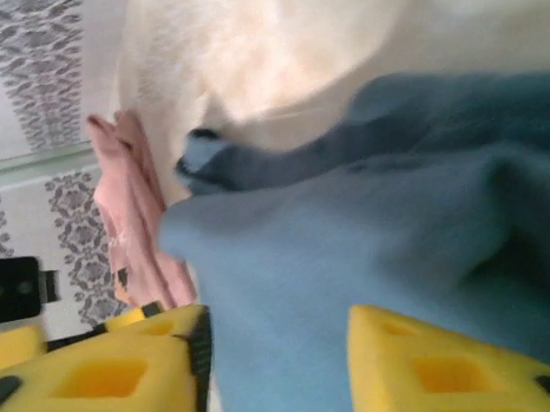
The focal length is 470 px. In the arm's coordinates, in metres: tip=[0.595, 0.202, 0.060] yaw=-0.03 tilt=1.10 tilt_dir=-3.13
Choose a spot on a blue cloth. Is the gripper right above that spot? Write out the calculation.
Blue cloth: pixel (479, 206)
Where the gripper would land: (381, 285)
Offset right in the image ≈ 0.012 m
Offset up in the image ≈ 0.025 m
Image right, in the arm's axes = (cos(yaw), sin(yaw)) = (cos(-0.03), sin(-0.03)) = (1.000, -0.030)
Image up, in the arm's axes = (-sin(yaw), cos(yaw)) = (0.030, 1.000)
Move = offset right × image right + offset up × image up = 0.012 × (1.000, -0.030) + 0.025 × (0.030, 1.000) = (0.013, 0.025) m
Target = tip + move = (0.595, 0.202) + (0.013, 0.025) = (0.608, 0.227) m
Length of the move = √(0.013² + 0.025²) = 0.028 m
Lined up (within 0.02 m)? 0.028 ≥ 0.02, so no
